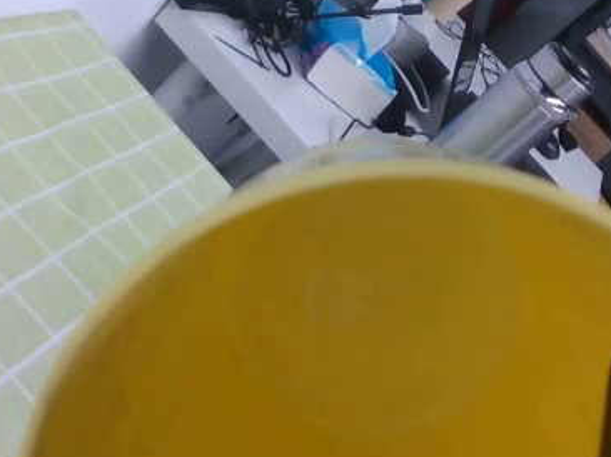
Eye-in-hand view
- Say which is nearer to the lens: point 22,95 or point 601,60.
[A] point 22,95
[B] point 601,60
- [A] point 22,95
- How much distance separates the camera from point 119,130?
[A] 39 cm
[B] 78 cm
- [B] 78 cm
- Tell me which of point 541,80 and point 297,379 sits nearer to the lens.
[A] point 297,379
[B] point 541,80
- [A] point 297,379
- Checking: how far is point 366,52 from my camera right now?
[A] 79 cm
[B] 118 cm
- [B] 118 cm
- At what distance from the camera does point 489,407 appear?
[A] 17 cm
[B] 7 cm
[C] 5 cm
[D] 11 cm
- [A] 17 cm
